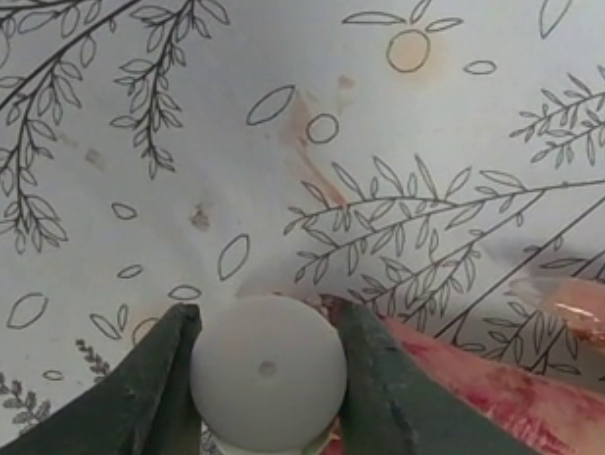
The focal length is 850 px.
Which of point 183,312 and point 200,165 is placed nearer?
point 183,312

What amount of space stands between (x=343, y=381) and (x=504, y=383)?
0.149 feet

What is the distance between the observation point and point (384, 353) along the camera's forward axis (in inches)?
4.59

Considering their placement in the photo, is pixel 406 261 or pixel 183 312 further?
pixel 406 261

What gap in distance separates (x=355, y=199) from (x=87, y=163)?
5.4cm

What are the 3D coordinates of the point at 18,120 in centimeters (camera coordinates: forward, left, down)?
(16.6, 5.6, -2.1)

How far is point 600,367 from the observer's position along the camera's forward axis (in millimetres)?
182

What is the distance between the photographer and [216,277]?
0.575 feet

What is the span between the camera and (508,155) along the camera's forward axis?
0.171 metres

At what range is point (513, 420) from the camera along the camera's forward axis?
0.506ft

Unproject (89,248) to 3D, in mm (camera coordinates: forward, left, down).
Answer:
(173, 44, 4)

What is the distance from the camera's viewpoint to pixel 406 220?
0.173 meters

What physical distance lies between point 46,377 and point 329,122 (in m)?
0.081

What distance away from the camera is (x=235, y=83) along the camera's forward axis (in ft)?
0.543

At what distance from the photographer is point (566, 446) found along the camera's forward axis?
152 mm

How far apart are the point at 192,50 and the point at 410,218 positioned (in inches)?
2.16

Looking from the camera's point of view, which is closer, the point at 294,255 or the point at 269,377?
the point at 269,377

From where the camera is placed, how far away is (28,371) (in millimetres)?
179

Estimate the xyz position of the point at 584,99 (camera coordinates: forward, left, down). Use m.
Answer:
(0.169, -0.055, -0.025)

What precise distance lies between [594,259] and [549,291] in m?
0.014

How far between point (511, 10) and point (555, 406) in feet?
0.245
